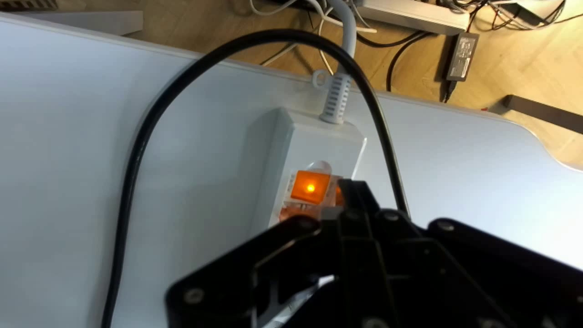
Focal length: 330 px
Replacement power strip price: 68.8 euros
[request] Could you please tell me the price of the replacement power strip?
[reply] 68.8 euros.
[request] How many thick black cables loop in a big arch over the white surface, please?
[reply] Just one.
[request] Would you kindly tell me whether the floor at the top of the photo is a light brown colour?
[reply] Yes, it is.
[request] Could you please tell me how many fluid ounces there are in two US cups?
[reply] There are 16 US fluid ounces in two US cups.
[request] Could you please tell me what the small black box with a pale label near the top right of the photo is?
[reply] It looks like a black power adapter.
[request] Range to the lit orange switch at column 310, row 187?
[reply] 0.199 meters.
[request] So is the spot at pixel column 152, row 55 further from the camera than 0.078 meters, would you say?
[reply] Yes.
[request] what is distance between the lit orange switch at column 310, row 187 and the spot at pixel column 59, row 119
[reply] 0.157 meters.
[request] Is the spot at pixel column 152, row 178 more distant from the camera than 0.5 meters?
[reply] No.
